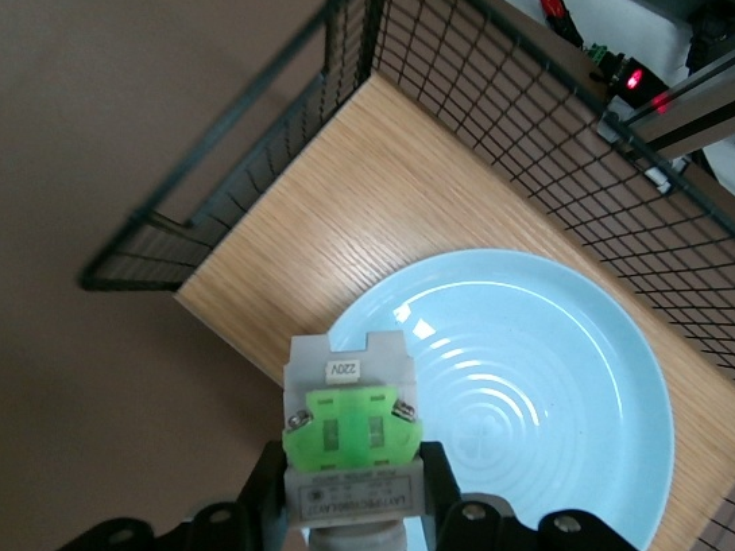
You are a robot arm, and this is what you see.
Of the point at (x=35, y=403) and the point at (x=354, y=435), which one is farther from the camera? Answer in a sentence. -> I think the point at (x=35, y=403).
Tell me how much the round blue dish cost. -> Can't tell from the photo.
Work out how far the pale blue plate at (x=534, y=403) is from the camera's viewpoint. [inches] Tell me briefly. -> Around 10.2 inches.
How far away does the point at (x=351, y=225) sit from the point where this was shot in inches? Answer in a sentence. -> The depth is 10.2 inches.
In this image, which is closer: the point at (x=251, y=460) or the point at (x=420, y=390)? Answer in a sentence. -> The point at (x=420, y=390) is in front.
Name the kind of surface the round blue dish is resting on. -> A light wood-grain board.
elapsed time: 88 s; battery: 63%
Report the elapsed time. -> The elapsed time is 88 s.
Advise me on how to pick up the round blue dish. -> Grip it gently by the rim.
